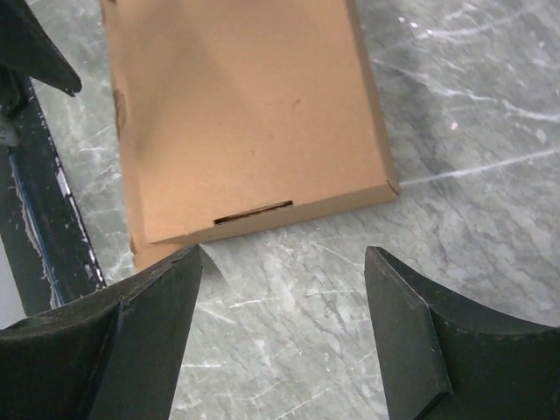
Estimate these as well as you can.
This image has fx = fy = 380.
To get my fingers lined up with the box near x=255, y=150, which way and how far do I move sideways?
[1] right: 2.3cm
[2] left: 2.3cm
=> [2]
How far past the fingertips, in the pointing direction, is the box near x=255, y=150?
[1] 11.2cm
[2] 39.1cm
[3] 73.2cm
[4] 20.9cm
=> [1]
